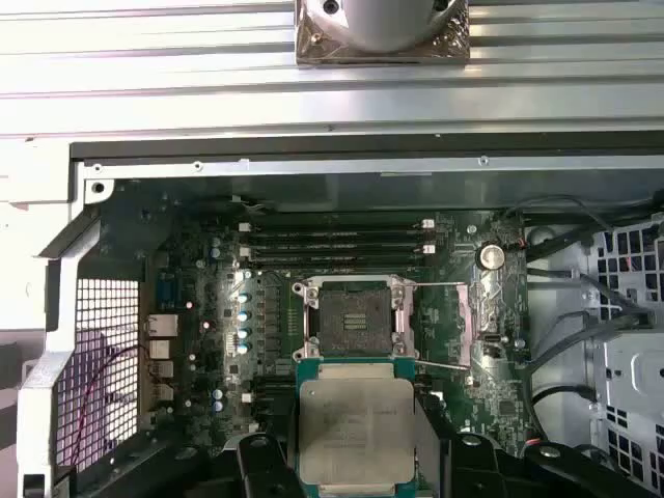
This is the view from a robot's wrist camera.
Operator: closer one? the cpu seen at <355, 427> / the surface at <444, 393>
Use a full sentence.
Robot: Comparing the cpu seen at <355, 427> and the surface at <444, 393>, the smaller distance from the camera belongs to the cpu seen at <355, 427>.
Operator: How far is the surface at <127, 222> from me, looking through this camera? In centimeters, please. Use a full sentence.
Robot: From the lens, the surface at <127, 222> is about 24.6 centimeters away.
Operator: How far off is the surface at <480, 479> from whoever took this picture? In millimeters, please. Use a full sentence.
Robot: The surface at <480, 479> appears at a camera distance of 91 millimeters.
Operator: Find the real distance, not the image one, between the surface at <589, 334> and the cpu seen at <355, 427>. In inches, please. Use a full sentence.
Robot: Measured point to point, the surface at <589, 334> and the cpu seen at <355, 427> are 7.9 inches apart.
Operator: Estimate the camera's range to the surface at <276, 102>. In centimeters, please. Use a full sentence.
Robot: Looking through the camera, the surface at <276, 102> is about 38.2 centimeters away.
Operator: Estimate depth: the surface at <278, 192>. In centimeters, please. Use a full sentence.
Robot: In camera coordinates, the surface at <278, 192> has a depth of 29.6 centimeters.
